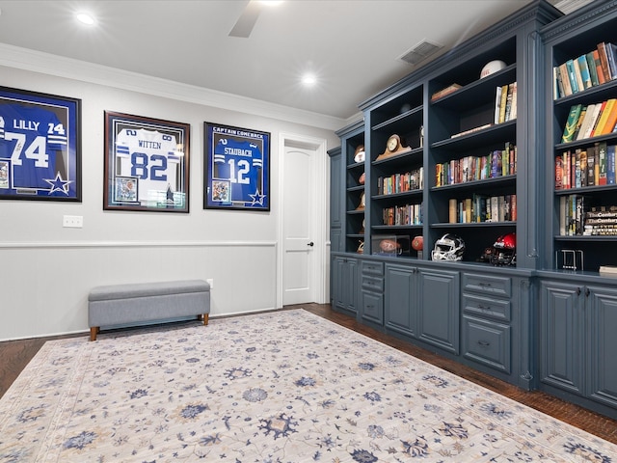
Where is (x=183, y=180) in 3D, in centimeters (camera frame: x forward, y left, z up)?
(405, 151, 61)

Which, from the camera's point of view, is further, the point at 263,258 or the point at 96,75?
the point at 263,258

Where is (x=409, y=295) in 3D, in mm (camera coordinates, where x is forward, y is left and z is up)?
(3277, -989, -629)

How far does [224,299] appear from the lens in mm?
4301

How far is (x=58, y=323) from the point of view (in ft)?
11.3

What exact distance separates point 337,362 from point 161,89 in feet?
11.7

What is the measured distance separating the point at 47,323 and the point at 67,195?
1.32 meters

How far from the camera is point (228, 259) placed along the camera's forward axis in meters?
4.34

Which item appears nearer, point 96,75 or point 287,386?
point 287,386

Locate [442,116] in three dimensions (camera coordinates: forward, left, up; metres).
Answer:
(3.29, -1.32, 1.13)

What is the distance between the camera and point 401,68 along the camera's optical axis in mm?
3584

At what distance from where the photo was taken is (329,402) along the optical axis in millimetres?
2084

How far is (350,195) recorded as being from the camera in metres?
4.71

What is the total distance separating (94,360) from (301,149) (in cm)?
367

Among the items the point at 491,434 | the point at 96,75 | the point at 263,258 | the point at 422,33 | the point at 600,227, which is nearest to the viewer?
the point at 491,434

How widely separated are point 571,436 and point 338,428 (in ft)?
3.98

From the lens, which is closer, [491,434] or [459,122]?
[491,434]

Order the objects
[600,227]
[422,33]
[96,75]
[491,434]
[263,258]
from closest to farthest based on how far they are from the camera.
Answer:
[491,434] < [600,227] < [422,33] < [96,75] < [263,258]

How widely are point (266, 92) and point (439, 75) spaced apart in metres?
2.07

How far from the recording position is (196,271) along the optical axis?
163 inches

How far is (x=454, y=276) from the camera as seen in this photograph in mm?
2828

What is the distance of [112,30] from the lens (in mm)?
2920

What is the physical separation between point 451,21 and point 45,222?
4.23 meters
